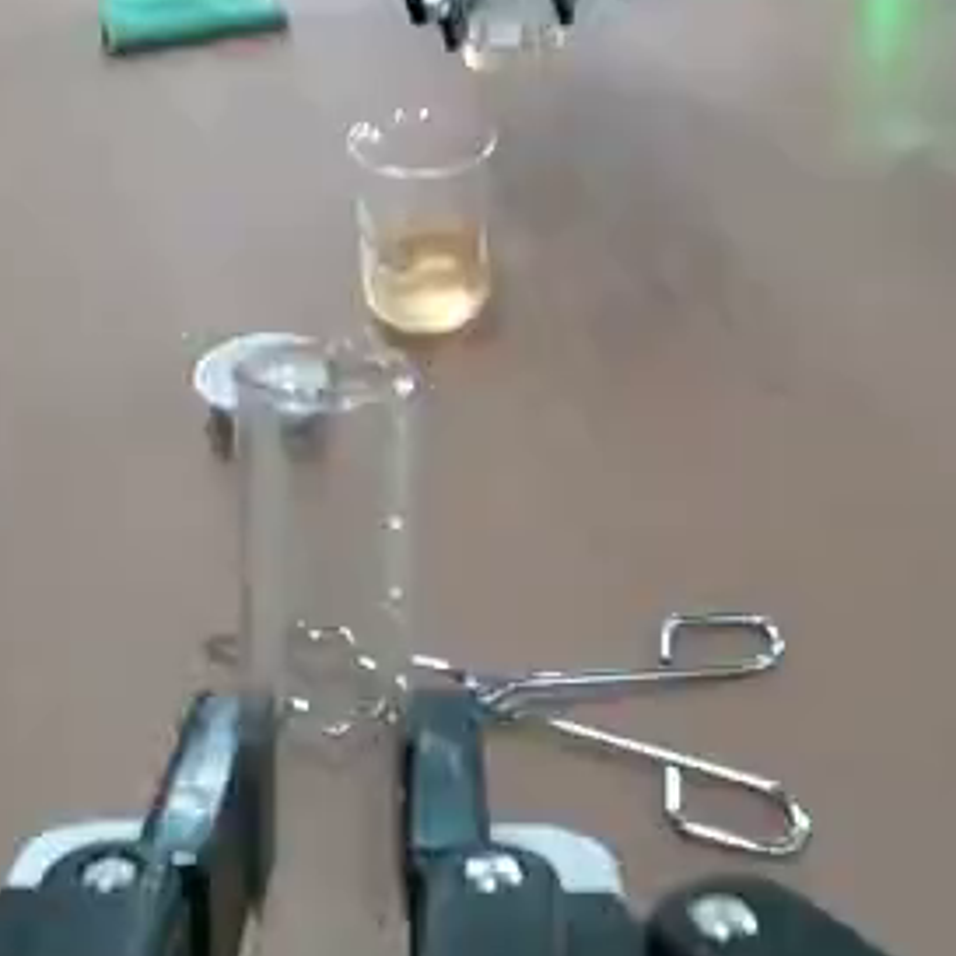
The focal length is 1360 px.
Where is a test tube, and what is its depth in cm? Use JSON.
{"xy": [323, 411], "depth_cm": 13.5}
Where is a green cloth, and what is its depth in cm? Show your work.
Pixel: (145, 15)
Endpoints: (99, 16), (281, 11)
Span in the image = √((281 − 99)² + (16 − 11)²) = 182 px
True span ≈ 14.7 cm
Depth = focal length × true span ÷ span in the image = 1360 × 14.7 ÷ 182 = 109.8 cm
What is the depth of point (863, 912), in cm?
44.1
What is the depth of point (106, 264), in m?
0.801
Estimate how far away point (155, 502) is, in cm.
62.5
